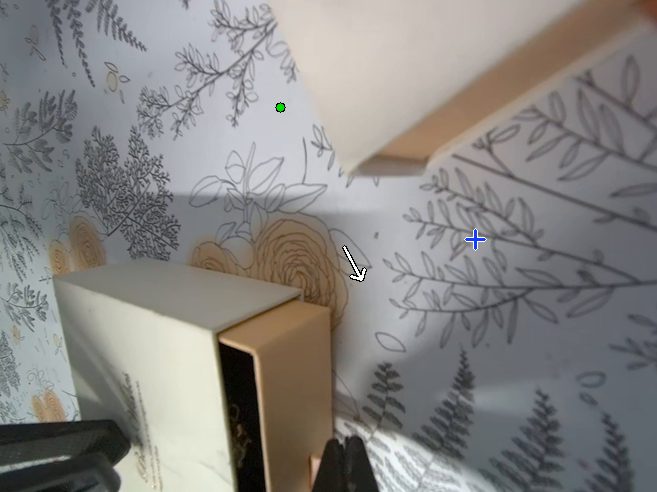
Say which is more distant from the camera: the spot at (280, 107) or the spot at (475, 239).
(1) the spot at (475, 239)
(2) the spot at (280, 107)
2
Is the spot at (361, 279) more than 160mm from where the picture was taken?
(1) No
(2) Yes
1
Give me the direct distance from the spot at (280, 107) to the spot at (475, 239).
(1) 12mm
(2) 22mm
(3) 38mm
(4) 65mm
4
